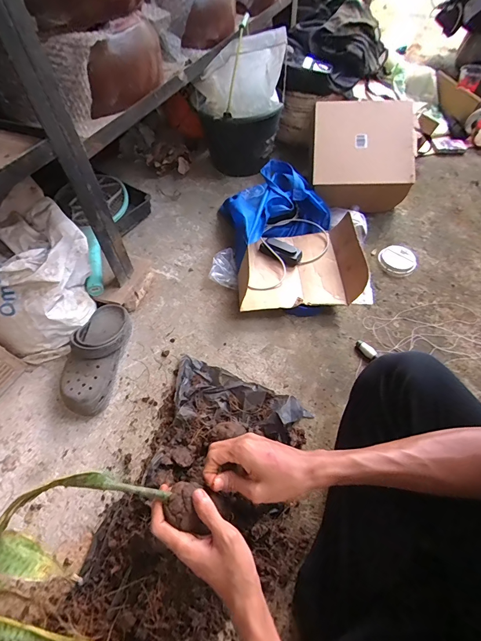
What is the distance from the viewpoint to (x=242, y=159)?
1.021 meters

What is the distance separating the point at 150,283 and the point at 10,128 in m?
0.389

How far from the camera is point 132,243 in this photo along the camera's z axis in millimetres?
935

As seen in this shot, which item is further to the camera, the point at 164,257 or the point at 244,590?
the point at 164,257

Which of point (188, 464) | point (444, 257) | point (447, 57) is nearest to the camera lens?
point (188, 464)

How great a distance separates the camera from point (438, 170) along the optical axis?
106.0cm

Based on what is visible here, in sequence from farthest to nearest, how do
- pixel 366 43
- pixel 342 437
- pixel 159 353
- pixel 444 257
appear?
1. pixel 366 43
2. pixel 444 257
3. pixel 159 353
4. pixel 342 437

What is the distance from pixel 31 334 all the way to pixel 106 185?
1.718 feet

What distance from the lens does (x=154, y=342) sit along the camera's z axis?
2.448ft

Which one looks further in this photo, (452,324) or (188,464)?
(452,324)

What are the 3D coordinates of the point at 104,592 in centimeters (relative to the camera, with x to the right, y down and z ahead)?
(-20.6, 40.9, 50.4)

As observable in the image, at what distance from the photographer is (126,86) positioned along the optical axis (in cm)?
64.9

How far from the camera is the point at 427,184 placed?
3.360ft

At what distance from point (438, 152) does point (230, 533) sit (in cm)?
123.7

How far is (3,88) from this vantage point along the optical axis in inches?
23.02

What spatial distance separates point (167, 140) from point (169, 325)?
822mm

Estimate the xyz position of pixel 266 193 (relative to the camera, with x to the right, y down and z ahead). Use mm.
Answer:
(70, -344, 904)

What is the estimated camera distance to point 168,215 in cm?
99.6

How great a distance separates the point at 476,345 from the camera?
28.72 inches

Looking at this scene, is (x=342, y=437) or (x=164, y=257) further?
(x=164, y=257)

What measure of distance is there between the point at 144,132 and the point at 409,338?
1.091m

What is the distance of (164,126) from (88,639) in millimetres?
1367

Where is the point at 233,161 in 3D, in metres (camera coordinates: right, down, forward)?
(-0.021, -0.497, 1.048)
